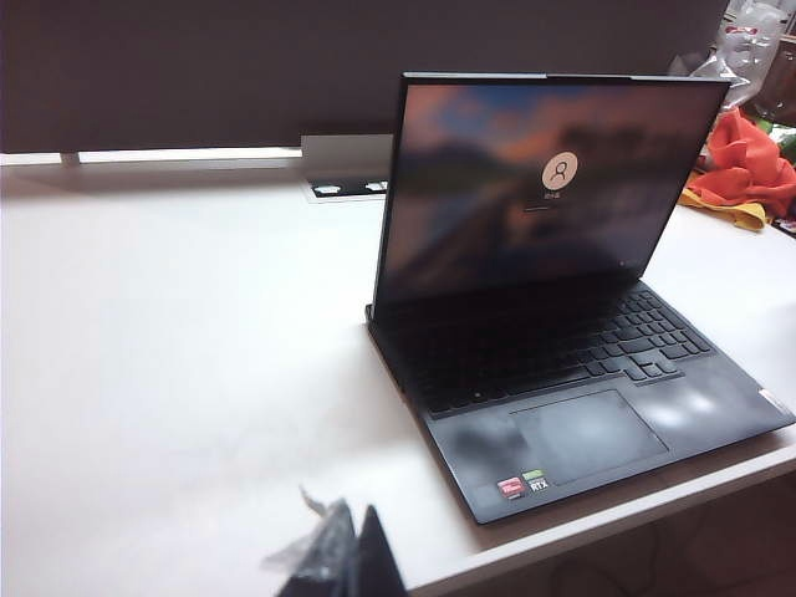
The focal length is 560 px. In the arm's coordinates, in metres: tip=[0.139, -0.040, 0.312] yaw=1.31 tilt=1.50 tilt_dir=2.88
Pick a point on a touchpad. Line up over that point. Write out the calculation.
Touchpad: at (581, 435)
Where the gripper would land: below the picture
Error right in the picture ≈ 0.183 m
Error up in the picture ≈ 0.291 m
Picture right, in the arm's axes = (cos(yaw), sin(yaw)) = (cos(1.31), sin(1.31)) = (0.258, 0.966)
Picture up, in the arm's axes = (-sin(yaw), cos(yaw)) = (-0.966, 0.258)
Move = error right * picture right + error up * picture up = 0.183 * (0.258, 0.966) + 0.291 * (-0.966, 0.258) = (-0.234, 0.252) m
Target = tip + move = (0.139, -0.040) + (-0.234, 0.252) = (-0.095, 0.212) m
Length of the move = sqrt((-0.234)^2 + 0.252^2) = 0.344 m
Already lined up (within 0.02 m)? 0.344 >= 0.02, so no
